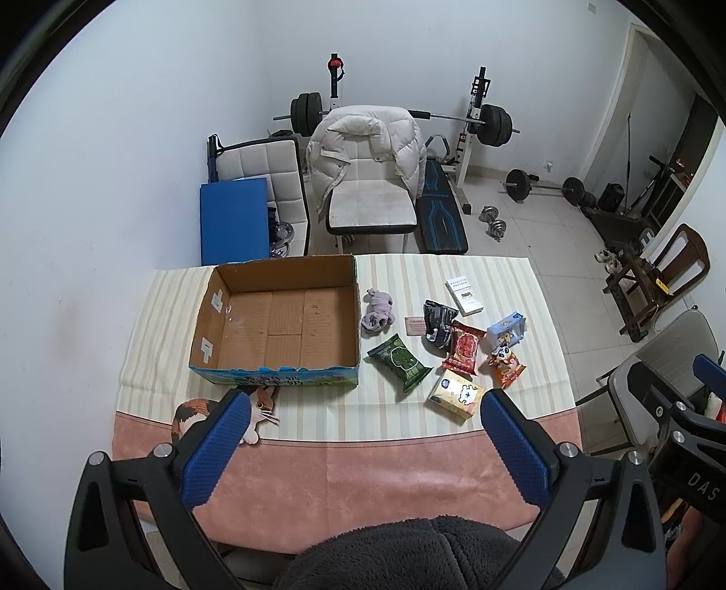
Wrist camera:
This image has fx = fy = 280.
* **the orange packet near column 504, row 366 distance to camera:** 54.1 centimetres.
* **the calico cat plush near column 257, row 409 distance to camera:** 49.1 centimetres.
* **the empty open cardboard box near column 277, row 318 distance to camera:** 60.0 centimetres.
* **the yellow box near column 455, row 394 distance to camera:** 50.6 centimetres.
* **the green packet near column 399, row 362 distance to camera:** 54.3 centimetres.
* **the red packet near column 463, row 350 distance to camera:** 56.7 centimetres.
